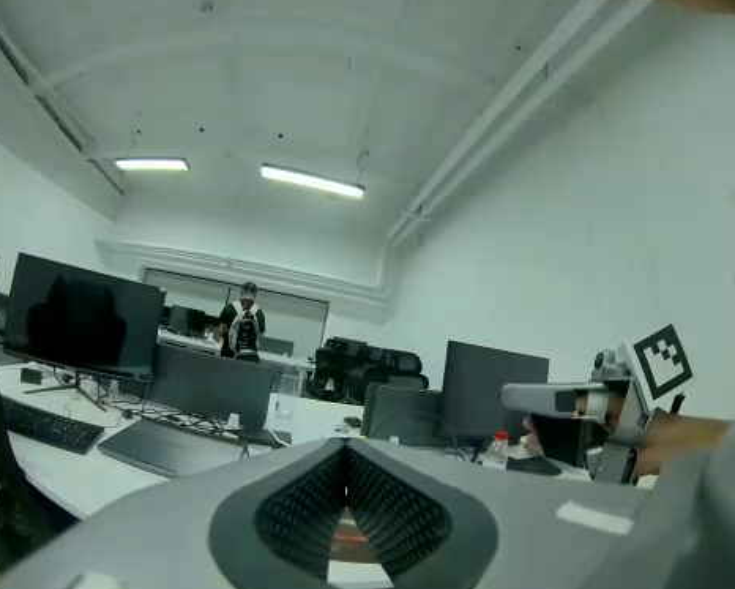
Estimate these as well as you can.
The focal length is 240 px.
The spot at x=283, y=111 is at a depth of 225 cm.
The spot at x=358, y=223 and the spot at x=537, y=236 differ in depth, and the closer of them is the spot at x=537, y=236.
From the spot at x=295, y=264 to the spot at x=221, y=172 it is 191 cm.
